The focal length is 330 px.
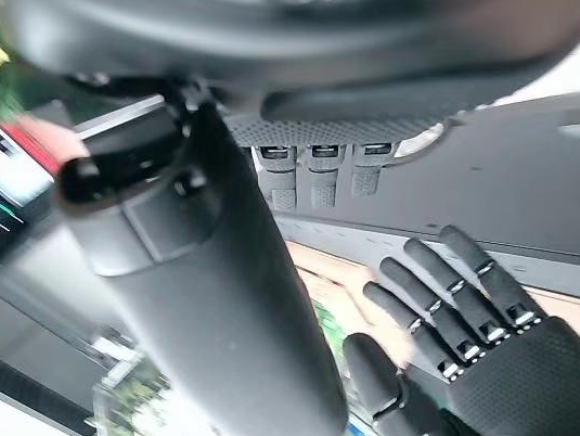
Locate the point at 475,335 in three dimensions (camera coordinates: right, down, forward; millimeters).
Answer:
(129, 82, 224)

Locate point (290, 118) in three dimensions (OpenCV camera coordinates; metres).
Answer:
(0.000, -0.022, 0.075)

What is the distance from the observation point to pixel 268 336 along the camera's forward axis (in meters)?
0.072

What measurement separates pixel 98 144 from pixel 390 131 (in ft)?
0.220

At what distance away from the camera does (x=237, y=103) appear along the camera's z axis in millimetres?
67

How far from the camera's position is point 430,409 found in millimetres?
180

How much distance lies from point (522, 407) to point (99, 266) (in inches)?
9.26

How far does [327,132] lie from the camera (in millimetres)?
90

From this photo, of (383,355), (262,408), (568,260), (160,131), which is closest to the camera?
(160,131)

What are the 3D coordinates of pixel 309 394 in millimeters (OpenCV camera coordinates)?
(5, 46, 82)

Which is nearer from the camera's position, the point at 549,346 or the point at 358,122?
the point at 358,122

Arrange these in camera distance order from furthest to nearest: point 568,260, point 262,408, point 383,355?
point 568,260
point 383,355
point 262,408

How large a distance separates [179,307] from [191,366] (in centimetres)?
1.6

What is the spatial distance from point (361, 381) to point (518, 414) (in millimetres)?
96

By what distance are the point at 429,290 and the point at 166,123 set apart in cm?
25.4

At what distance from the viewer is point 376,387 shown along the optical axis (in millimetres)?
175

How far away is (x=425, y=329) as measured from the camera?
0.797ft

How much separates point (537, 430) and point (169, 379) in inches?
8.20

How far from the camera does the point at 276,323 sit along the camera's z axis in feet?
0.242

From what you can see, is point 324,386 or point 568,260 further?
point 568,260

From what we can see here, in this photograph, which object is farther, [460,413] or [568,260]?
[568,260]

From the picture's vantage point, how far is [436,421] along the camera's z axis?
0.176 meters

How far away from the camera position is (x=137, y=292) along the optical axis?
0.061 m
